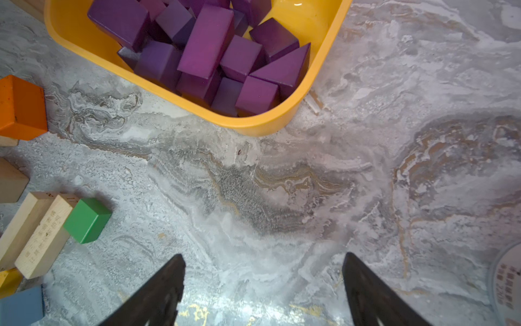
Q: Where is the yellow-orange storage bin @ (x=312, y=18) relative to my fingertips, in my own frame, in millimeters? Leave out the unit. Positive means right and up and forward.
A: [+50, +124, +162]
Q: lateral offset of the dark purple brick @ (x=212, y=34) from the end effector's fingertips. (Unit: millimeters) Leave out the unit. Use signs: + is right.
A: -43
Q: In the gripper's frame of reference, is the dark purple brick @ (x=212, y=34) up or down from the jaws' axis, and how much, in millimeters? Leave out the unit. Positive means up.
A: +107
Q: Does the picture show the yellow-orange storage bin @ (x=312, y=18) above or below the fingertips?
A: above
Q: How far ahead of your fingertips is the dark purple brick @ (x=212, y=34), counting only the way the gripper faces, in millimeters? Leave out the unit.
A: 123
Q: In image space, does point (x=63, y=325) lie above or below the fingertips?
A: below
